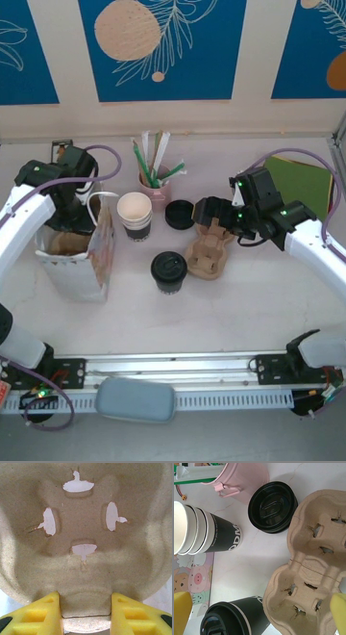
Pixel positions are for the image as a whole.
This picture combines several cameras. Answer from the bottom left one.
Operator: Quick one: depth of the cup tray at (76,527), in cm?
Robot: 10.5 centimetres or so.
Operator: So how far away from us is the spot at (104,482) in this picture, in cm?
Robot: It's 8.9 centimetres away.
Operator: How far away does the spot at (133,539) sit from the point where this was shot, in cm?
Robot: Approximately 9.5 centimetres.
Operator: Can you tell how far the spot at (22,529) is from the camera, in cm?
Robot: 8.9 centimetres, roughly.
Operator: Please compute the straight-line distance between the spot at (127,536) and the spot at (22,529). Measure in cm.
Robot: About 7.0 centimetres.
